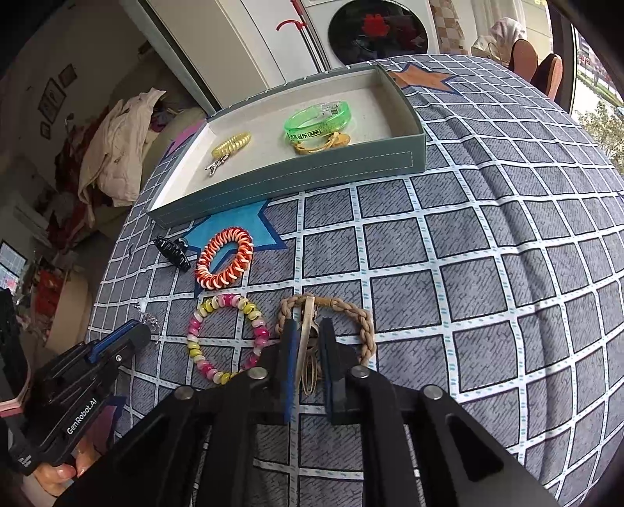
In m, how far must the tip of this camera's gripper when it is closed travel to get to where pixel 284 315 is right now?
0.022

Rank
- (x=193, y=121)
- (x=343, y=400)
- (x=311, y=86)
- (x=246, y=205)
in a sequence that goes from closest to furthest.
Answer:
(x=343, y=400) < (x=246, y=205) < (x=311, y=86) < (x=193, y=121)

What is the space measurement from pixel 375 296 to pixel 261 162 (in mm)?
189

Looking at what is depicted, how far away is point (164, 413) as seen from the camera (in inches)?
2.14

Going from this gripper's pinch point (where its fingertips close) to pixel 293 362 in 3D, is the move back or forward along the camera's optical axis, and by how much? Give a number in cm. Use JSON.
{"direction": "back", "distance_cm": 3.9}

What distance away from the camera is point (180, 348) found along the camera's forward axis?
0.167 meters

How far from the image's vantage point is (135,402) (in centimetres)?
15.6

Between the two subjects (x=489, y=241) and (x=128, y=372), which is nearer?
(x=489, y=241)

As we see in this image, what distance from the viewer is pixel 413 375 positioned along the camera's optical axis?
104 mm

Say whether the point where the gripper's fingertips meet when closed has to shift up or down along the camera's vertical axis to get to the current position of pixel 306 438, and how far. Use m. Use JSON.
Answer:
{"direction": "down", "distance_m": 0.058}

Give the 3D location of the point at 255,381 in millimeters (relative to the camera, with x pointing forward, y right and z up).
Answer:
(76, -17, -40)

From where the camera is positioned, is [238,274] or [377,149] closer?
[377,149]

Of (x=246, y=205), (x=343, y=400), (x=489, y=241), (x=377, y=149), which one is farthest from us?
(x=246, y=205)

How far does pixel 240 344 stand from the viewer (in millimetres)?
150

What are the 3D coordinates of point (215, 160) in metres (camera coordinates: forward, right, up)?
(0.289, -0.123, 0.144)

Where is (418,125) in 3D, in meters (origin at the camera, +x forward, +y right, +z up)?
(0.143, 0.085, 0.106)

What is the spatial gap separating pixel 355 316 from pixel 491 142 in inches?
7.93

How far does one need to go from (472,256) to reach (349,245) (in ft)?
0.264

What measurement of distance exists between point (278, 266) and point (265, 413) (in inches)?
4.50

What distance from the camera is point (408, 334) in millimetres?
116

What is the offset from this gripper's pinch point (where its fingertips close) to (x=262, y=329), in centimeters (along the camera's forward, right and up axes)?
(1.4, -2.7, -0.2)

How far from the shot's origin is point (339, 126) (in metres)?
0.204

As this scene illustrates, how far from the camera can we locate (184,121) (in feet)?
2.796

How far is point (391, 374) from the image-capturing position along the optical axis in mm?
110

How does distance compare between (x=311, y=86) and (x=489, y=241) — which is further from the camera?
(x=311, y=86)

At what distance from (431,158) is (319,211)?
10.8 centimetres

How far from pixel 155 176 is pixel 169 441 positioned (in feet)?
1.630
